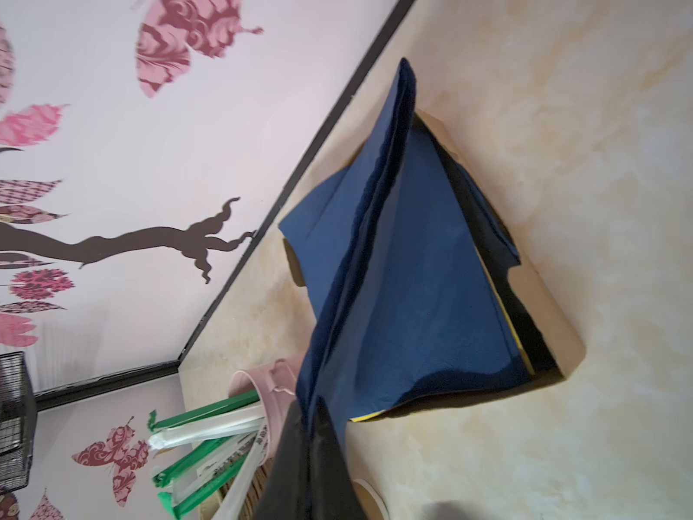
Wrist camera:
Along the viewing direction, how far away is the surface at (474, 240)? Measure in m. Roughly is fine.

About 0.23 m from the camera.

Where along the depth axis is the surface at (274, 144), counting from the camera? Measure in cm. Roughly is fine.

42 cm or so.

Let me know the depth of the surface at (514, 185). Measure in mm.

Around 241 mm.

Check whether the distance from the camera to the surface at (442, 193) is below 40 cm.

yes

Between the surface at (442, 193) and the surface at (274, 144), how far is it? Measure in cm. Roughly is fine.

About 29 cm apart.

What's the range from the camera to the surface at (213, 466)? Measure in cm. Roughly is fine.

Roughly 31 cm from the viewpoint.

